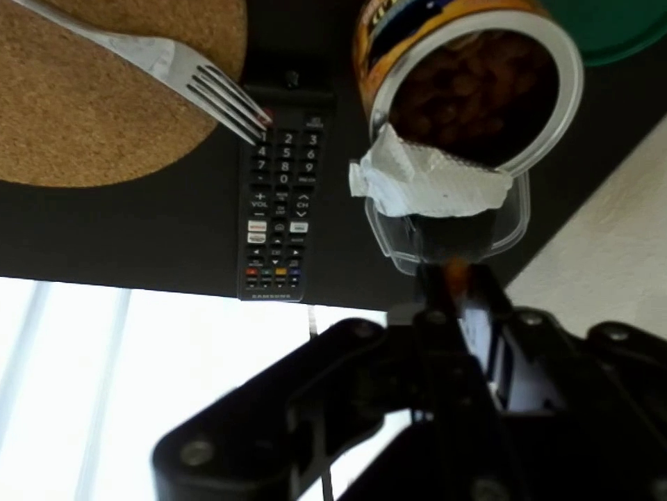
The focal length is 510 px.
Where along the depth axis is the surface at (570, 162), counting from the camera? (in inches) Just the number.
12.3
Taking depth into account, what's the distance between the surface at (645, 35) and the surface at (101, 80)? (in inches) Just the number.
10.2
Which is nearest the camera out of the surface at (652, 406) and the surface at (645, 35)?
surface at (652, 406)
Which is at less depth: the surface at (85, 416) or the surface at (301, 352)?
surface at (301, 352)
How far away from the viewer does the surface at (101, 80) sit? (in inches) Just the number.
9.0
Where along the depth axis is the surface at (58, 37), counting from the camera? (in inches) Just the number.
8.4
The surface at (570, 162) is how far from the surface at (85, 416)? (in inches) Just the number.
32.1
